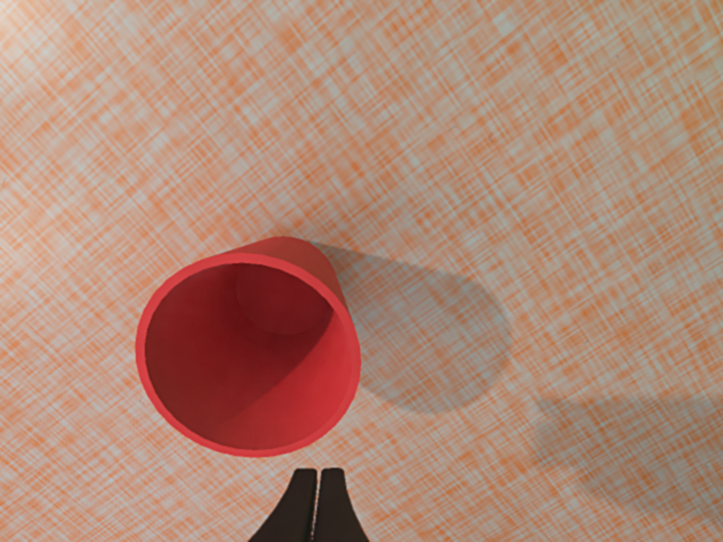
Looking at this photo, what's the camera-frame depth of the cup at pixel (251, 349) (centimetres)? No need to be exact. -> Approx. 21 cm
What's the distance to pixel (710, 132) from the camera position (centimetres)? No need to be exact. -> Approx. 20 cm
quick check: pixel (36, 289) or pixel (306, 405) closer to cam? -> Pixel (306, 405)
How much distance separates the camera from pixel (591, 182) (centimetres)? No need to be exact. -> Approx. 21 cm
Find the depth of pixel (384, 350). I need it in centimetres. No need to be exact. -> Approx. 23 cm
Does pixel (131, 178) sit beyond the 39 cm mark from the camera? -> No
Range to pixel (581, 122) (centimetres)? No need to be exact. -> Approx. 20 cm
